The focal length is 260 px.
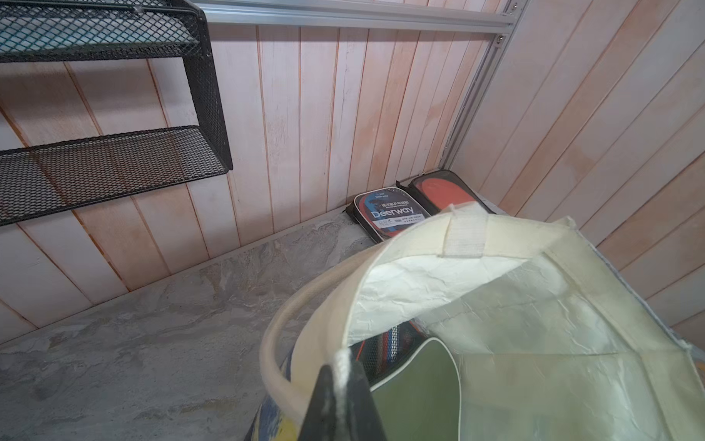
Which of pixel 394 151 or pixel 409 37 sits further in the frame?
pixel 394 151

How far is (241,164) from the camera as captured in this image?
435 mm

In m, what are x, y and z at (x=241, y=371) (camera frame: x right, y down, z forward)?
(-0.161, 0.205, 0.362)

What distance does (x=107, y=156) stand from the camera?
27.4 cm

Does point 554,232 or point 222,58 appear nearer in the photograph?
point 554,232

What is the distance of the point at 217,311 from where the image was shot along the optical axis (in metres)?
0.414

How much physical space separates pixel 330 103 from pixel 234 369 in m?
0.442

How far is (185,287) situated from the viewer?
0.432 metres

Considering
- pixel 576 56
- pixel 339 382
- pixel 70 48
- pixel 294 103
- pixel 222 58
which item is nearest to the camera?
pixel 339 382

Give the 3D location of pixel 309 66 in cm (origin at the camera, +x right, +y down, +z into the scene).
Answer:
(-7.0, -23.1, 41.8)

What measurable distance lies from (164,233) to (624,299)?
1.808 ft

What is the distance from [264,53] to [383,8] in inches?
8.05

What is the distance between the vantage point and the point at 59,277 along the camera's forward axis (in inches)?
13.80

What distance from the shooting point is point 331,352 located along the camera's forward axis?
93mm

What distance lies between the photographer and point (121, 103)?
0.297 metres

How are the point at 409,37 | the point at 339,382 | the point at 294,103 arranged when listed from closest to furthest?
the point at 339,382 → the point at 294,103 → the point at 409,37

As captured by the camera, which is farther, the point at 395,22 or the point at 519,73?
the point at 519,73

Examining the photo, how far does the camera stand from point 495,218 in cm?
17.1

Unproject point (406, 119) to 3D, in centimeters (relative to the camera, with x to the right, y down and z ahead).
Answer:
(12.8, -22.6, 63.7)

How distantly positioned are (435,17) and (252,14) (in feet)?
1.129

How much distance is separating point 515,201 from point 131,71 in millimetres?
856

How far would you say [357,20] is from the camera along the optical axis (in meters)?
0.403

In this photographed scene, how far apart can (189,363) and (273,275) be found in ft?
0.571
